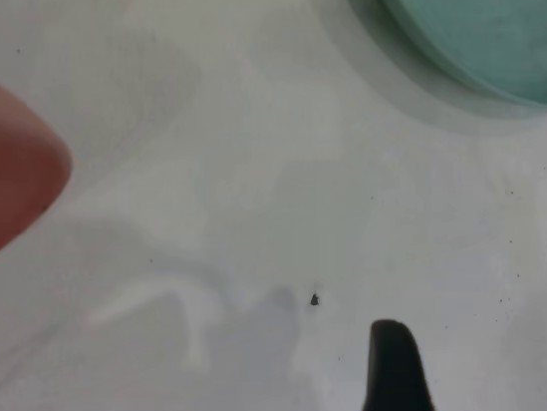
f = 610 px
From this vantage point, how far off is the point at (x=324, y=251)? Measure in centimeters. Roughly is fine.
Maybe 26 centimeters.
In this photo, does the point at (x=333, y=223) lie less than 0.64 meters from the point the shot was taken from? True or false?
True
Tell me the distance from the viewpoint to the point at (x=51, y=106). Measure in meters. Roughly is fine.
Looks like 0.22 meters.
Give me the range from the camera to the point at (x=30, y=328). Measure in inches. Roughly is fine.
8 inches or so.
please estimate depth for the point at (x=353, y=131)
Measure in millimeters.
Roughly 274 millimeters from the viewpoint.
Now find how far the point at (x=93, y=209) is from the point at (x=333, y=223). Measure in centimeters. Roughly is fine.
Close to 10 centimeters.
